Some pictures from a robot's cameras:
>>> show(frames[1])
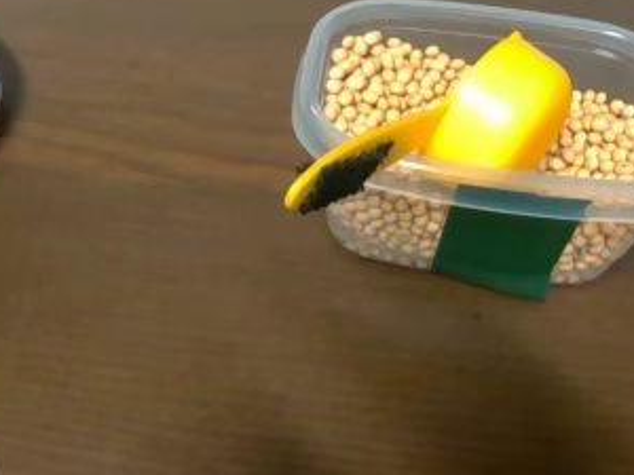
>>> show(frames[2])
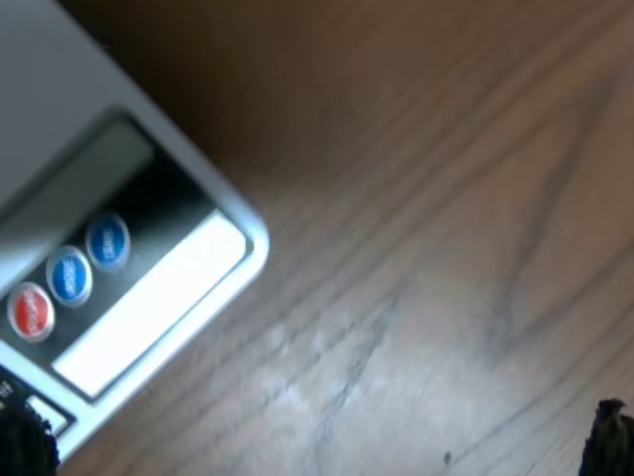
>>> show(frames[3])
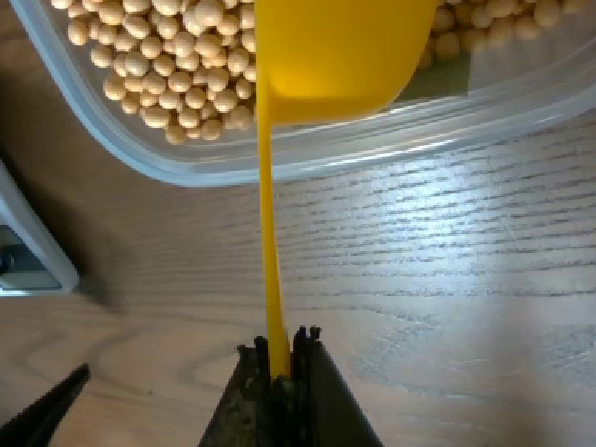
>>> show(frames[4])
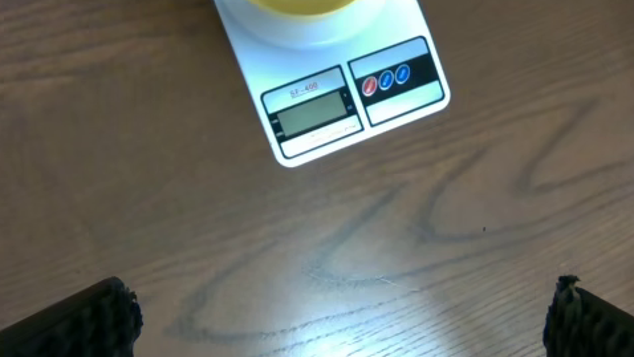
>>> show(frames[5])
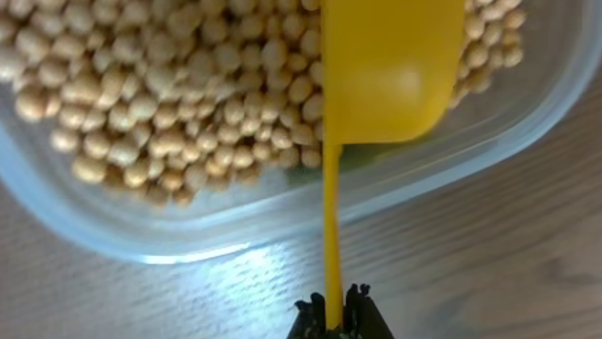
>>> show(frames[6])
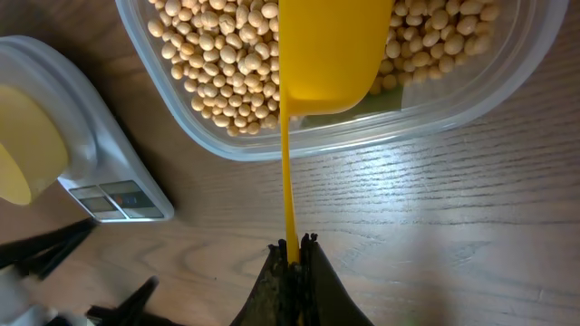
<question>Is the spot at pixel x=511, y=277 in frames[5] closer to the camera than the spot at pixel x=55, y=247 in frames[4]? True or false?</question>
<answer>True.</answer>
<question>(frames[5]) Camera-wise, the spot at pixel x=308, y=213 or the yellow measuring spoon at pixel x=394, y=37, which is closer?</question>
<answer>yellow measuring spoon at pixel x=394, y=37</answer>
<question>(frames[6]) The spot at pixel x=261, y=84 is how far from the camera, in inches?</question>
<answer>6</answer>
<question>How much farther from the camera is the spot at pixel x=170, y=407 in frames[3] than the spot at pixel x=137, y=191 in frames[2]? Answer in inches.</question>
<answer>9</answer>
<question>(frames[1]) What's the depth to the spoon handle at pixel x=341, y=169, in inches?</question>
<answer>7</answer>
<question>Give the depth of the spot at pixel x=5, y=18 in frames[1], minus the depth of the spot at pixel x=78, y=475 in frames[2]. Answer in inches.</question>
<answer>9</answer>
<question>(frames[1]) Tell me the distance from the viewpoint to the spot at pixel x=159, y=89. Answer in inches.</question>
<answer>15</answer>
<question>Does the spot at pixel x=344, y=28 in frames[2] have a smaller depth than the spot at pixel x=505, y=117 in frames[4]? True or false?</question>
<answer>True.</answer>
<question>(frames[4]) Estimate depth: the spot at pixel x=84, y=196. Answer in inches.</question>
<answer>14</answer>
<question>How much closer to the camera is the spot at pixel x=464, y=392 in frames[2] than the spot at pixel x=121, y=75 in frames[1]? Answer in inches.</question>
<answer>7</answer>
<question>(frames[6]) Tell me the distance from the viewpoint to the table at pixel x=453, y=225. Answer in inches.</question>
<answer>8</answer>
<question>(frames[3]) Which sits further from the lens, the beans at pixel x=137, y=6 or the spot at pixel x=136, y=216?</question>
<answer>spot at pixel x=136, y=216</answer>
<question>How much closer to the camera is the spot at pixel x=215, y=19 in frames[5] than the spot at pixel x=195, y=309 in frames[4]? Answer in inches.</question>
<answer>9</answer>
